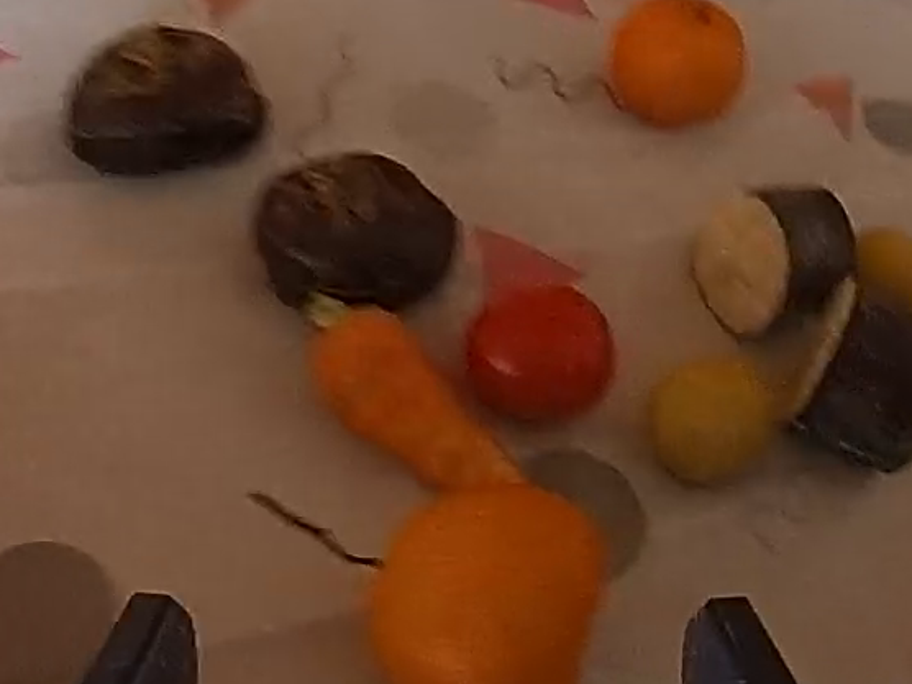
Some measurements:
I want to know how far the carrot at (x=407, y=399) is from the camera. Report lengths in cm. 18.8 centimeters
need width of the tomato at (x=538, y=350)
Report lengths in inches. 1.2 inches
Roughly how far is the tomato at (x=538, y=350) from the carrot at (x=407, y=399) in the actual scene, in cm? 2.7 centimeters
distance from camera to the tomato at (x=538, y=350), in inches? 7.6 inches
